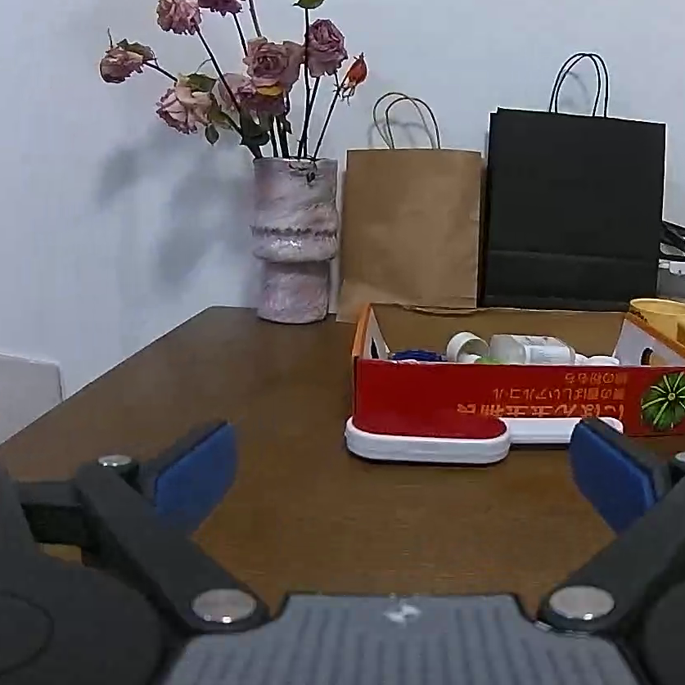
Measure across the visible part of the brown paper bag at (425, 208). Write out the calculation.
Physical span ≈ 20.8 cm
Endpoints: (342, 205), (478, 211)
Apparent span = sqrt((478 - 342)^2 + (211 - 205)^2) = 136 px
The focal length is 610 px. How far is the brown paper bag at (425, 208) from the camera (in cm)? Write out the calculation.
Depth = focal length * physical span / apparent span = 610 * 20.8 / 136 = 93.3 cm
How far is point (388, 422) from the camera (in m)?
0.488
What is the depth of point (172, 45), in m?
0.934
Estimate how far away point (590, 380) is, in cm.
51.1
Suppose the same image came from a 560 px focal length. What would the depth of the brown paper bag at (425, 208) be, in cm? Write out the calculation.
Depth = focal length * physical span / apparent span = 560 * 20.8 / 136 = 85.6 cm
